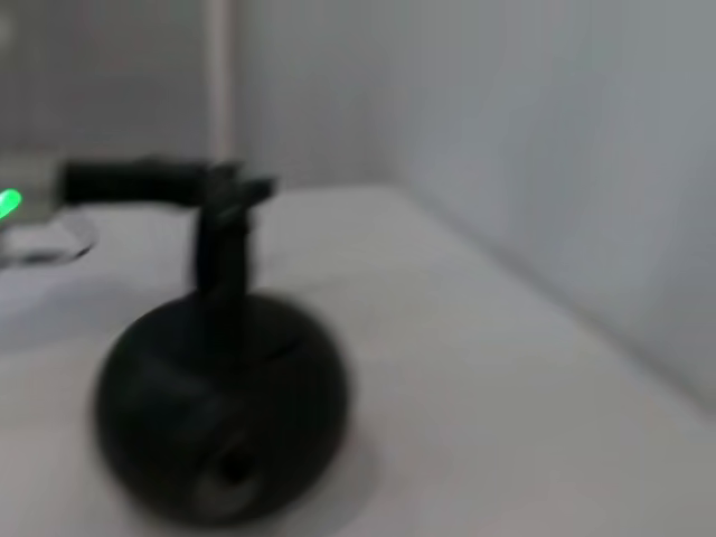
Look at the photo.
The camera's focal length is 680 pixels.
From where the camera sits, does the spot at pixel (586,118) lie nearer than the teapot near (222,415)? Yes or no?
No
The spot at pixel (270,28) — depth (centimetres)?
119.3 cm
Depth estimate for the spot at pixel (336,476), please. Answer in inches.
15.2 in
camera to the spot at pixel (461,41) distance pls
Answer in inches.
26.3 in
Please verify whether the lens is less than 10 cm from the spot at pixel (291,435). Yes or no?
No
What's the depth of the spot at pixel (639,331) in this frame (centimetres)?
50.2 cm
